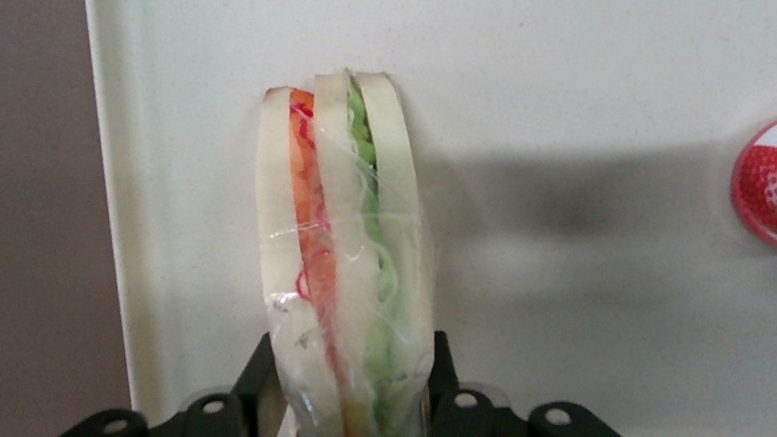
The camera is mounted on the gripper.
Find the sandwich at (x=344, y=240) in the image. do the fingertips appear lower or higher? Lower.
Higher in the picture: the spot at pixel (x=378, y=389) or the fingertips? The fingertips.
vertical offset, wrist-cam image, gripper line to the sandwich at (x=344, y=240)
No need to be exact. Up: 0.04m.
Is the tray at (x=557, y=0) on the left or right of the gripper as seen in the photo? Right.
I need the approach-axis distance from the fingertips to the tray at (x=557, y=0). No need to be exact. Roughly 0.03m.
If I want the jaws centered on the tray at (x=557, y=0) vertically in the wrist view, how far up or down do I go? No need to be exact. Up: 0.11m.
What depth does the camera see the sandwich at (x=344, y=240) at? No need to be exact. Roughly 0.14m.
